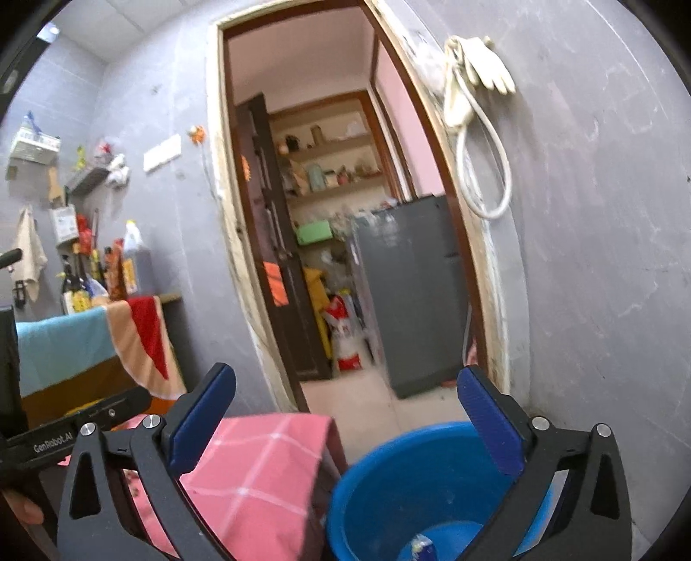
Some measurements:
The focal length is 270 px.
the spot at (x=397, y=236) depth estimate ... 1.09 m
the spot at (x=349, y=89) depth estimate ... 1.80 m
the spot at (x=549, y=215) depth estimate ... 0.50 m
